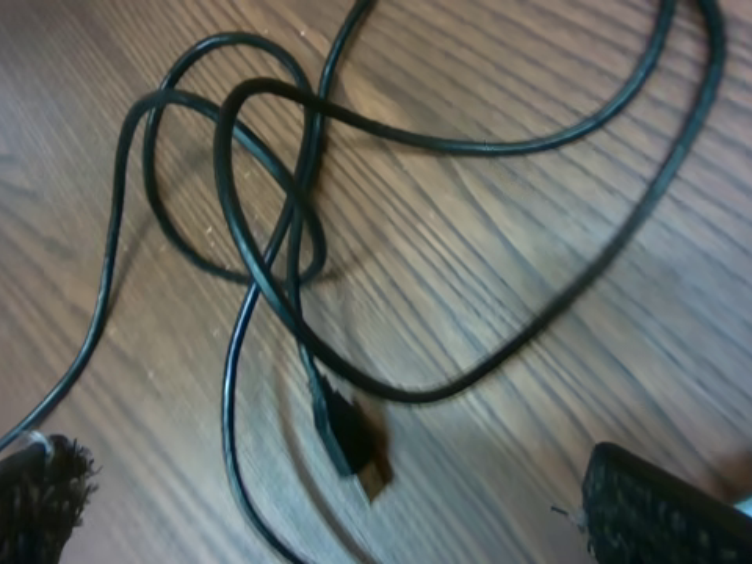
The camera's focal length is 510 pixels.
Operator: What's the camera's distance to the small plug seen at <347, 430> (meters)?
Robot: It's 0.184 m away.
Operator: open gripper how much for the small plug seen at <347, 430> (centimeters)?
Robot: 2.0 cm
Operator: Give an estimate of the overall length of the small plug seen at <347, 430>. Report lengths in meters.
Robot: It measures roughly 0.046 m.
